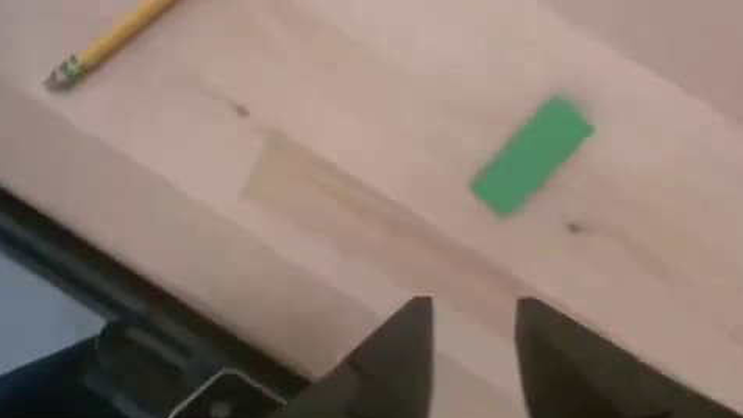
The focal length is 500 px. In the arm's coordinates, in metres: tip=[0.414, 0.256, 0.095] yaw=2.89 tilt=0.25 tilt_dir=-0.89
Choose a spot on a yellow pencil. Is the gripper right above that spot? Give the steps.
Yellow pencil: at (142, 16)
Where the gripper would land: (513, 225)
Offset right in the picture ~ -0.154 m
Offset up in the picture ~ 0.084 m
Picture right, in the arm's axes = (cos(yaw), sin(yaw)) = (cos(2.89), sin(2.89)) = (-0.969, 0.249)
Picture up, in the arm's axes = (-sin(yaw), cos(yaw)) = (-0.249, -0.969)
Move = offset right * picture right + offset up * picture up = -0.154 * (-0.969, 0.249) + 0.084 * (-0.249, -0.969) = (0.128, -0.120) m
Goal = tip + move = (0.414, 0.256) + (0.128, -0.120) = (0.542, 0.136) m
Length of the move = sqrt(0.128**2 + (-0.120)**2) = 0.175 m
Lined up (within 0.02 m)? 0.175 >= 0.02, so no
